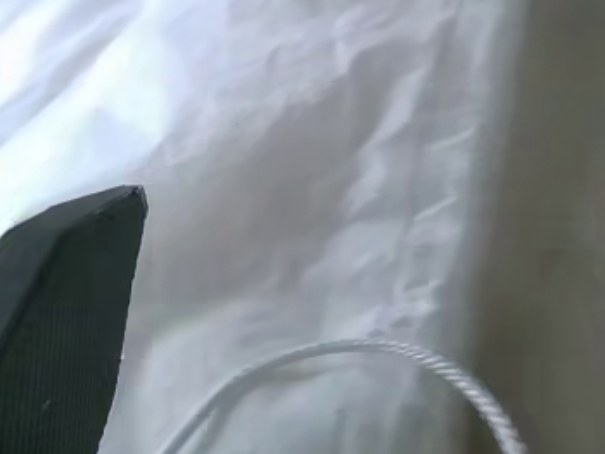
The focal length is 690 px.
Say which is more distant from the camera: pixel column 57, row 339 or pixel column 555, row 244.
Pixel column 555, row 244.
More than 40 centimetres between the camera and pixel column 180, row 80? Reply YES or NO.
NO.
Tell me the distance from the viewpoint to pixel column 125, row 318. Round it. Write numbers in words.
Nine centimetres.
